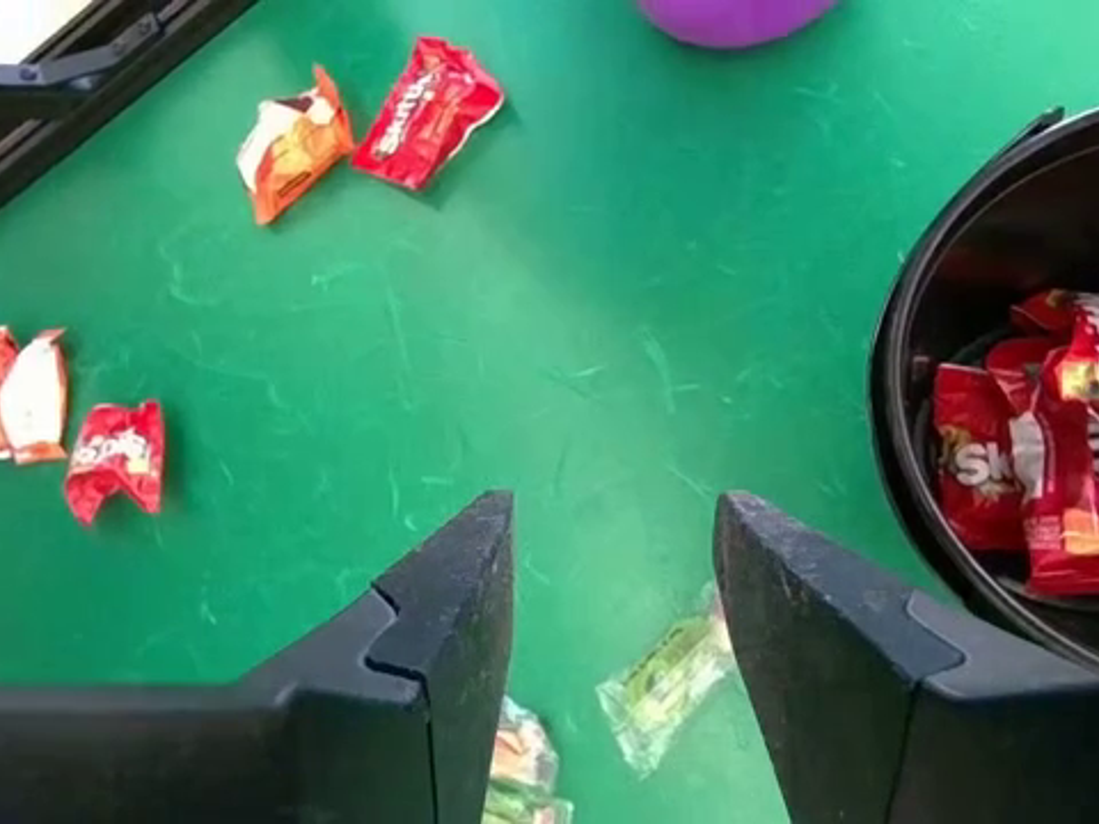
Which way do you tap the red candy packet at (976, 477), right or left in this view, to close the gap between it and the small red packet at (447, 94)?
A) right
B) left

B)

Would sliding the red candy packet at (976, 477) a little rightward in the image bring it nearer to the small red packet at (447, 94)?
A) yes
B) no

B)

